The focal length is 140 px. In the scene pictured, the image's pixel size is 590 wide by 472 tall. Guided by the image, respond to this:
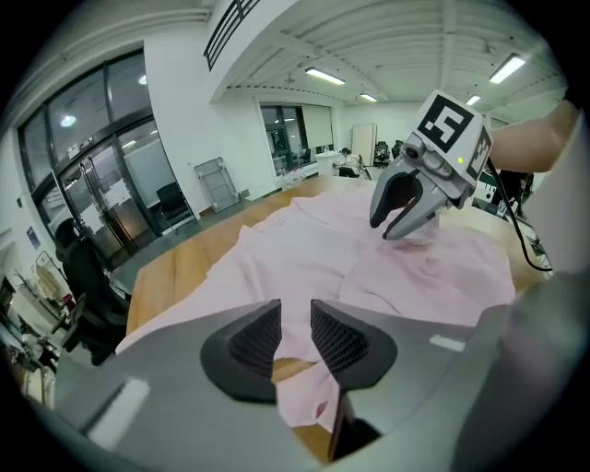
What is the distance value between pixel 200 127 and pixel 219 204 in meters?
1.75

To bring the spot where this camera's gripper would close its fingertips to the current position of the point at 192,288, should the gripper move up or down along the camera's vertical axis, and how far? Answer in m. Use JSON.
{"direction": "down", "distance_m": 0.067}

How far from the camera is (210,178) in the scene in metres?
2.66

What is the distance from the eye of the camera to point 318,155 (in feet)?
12.89

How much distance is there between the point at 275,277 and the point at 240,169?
3.54 meters

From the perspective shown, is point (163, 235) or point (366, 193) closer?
point (366, 193)

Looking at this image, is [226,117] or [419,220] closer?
[419,220]

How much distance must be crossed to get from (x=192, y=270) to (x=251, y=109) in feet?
13.26

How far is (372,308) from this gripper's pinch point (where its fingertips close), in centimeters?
10.6

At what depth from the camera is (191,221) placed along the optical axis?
282.9 centimetres

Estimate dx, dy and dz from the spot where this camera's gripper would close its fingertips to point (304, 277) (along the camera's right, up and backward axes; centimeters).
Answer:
(1.0, -1.8, -11.1)

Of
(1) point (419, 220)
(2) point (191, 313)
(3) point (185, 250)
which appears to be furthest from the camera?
(3) point (185, 250)

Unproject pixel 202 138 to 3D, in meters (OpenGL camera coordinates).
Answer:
(-1.927, 2.009, -2.293)

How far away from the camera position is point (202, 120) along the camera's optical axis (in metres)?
2.12

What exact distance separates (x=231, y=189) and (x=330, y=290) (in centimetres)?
337.3

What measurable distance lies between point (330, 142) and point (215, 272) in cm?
652.3

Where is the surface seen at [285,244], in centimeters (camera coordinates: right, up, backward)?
(-1.8, -2.6, -31.0)

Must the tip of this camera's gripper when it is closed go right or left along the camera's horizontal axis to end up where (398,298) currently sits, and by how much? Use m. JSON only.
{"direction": "right", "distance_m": 0.137}

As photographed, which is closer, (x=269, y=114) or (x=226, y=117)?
(x=226, y=117)

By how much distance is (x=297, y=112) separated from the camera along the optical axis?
386.1cm

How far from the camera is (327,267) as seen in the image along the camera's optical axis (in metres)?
0.23

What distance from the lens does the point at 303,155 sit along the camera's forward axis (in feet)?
15.11

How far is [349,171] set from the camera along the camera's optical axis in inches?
134.87

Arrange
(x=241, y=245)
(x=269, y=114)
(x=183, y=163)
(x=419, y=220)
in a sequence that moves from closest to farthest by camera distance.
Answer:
(x=419, y=220), (x=241, y=245), (x=183, y=163), (x=269, y=114)

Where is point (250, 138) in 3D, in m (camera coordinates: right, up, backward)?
(-1.070, 2.357, -2.987)

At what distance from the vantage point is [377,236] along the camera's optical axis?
0.27m

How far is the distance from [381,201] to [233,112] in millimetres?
3886
